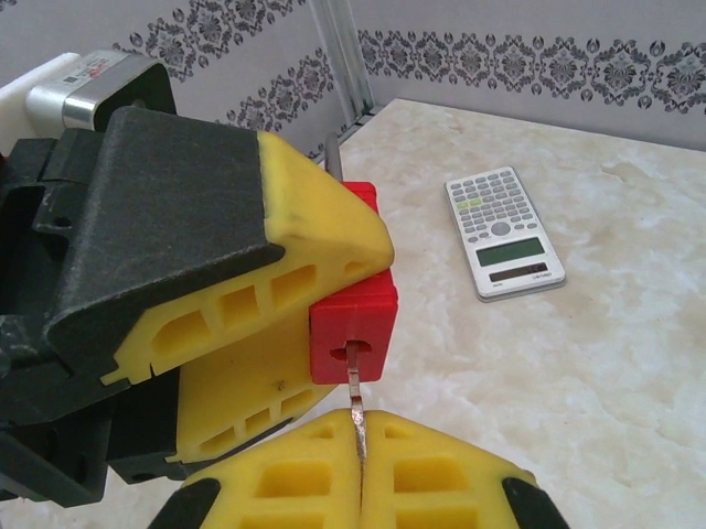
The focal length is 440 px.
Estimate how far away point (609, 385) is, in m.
0.323
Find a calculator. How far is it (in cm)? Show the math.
Position in the image: (511, 254)
Edge pixels: (463, 245), (541, 223)
Span in pixels = sqrt((541 - 463)^2 + (245 - 223)^2) = 81 px
True span ≈ 7.8 cm
Depth = focal length * true span / span in pixels = 440 * 7.8 / 81 = 42.4 cm
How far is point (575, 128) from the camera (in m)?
0.529
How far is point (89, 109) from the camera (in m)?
0.124
